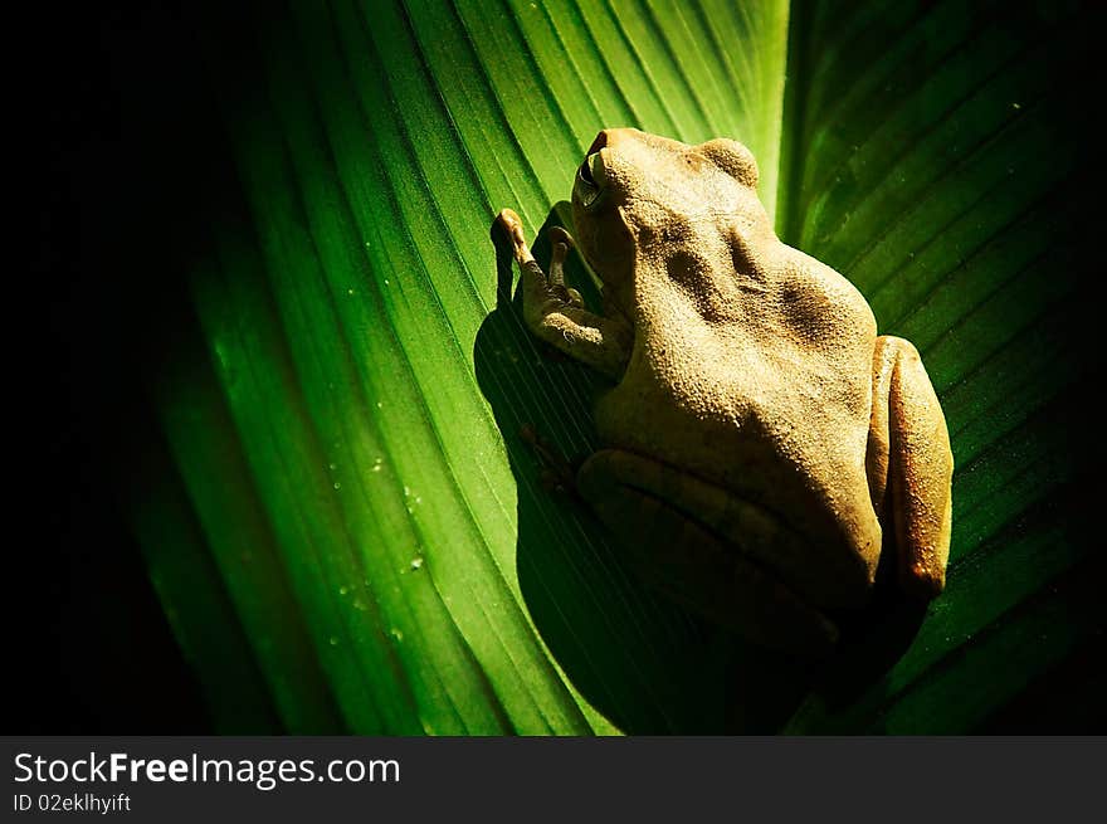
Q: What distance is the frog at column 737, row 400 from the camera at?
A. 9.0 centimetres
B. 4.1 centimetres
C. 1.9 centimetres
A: A
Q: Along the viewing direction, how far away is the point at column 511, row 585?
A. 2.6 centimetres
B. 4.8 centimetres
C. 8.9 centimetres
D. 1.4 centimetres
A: C
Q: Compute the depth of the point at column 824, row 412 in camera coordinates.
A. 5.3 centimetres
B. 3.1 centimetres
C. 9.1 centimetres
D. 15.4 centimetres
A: C
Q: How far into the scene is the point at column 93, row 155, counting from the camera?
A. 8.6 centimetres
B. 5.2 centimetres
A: A
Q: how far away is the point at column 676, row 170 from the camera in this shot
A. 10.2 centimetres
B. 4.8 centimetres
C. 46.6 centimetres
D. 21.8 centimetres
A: A
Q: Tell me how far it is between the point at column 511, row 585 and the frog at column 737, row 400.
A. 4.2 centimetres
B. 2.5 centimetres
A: B
